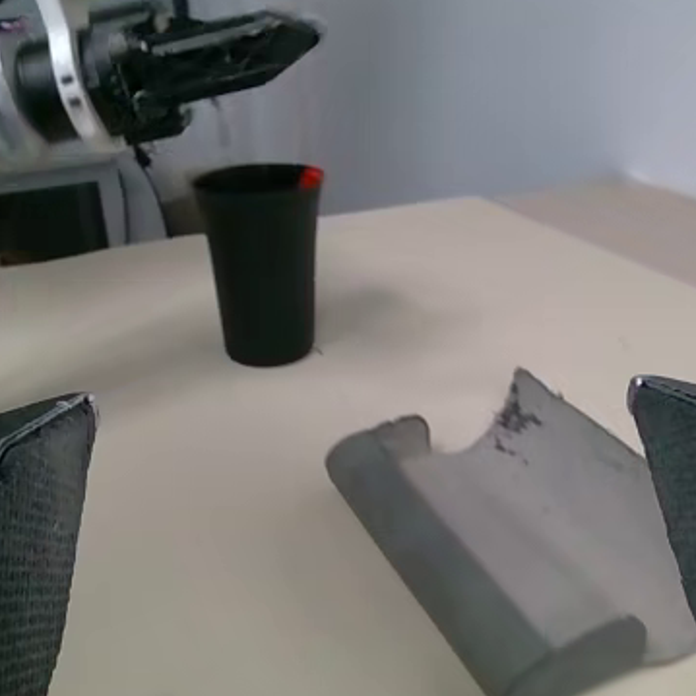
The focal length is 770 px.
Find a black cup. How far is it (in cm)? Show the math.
Position in the image: (251, 276)
Opposite edges: (214, 265), (315, 265)
Apparent span = 315 − 214 = 101 px
Real span ≈ 5.7 cm
Distance = focal length × real span ÷ apparent span = 770 × 5.7 ÷ 101 = 43.5 cm
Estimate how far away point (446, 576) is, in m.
0.258
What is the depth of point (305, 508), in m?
0.332
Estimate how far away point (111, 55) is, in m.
0.342
